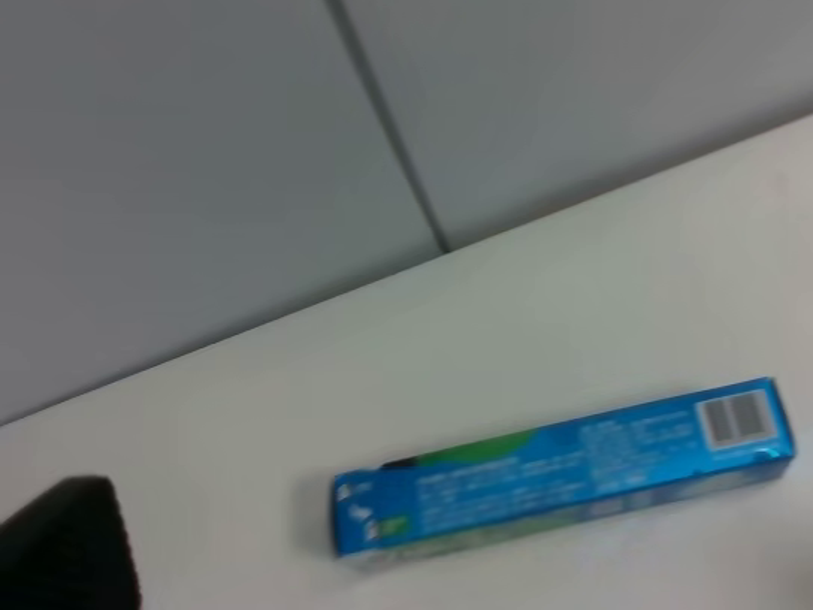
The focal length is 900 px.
Does the toothpaste box at (561,464) surpass 10 cm in width?
Answer: No
Longest side of the toothpaste box at (561,464) — how long? Give it in cm.
Answer: 23.1 cm
From where this photo was taken, how far away is the toothpaste box at (561,464)? Give it in cm.
Answer: 45.3 cm
